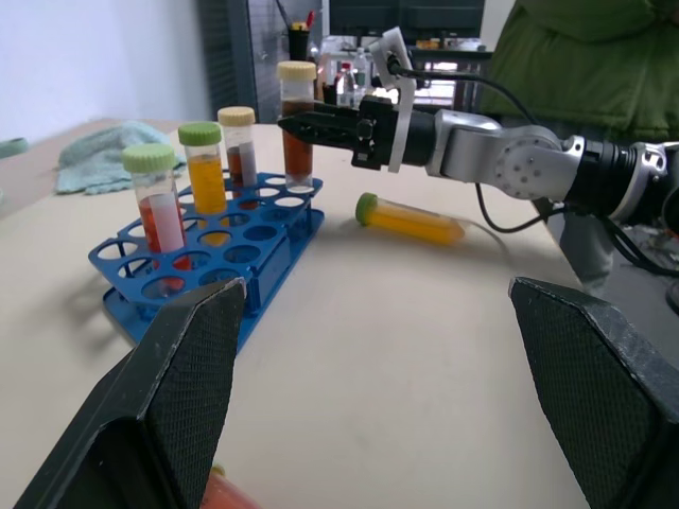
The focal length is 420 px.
Query: Is it more than 8 in from the camera to the spot at (497, 270)?
1) No
2) Yes
Result: 2
Query: How much farther from the camera is the green jacket @ (594, 64) than the spot at (379, 416)?
1) 24.3 in
2) 8.1 in
3) 14.0 in
Result: 1
Query: The spot at (527, 256) is it farther from camera than the spot at (80, 185)?
1) No
2) Yes
Result: 1
Query: Depth-wise, which is further back, the spot at (254, 484) or the spot at (206, 349)?
1) the spot at (206, 349)
2) the spot at (254, 484)
Result: 2
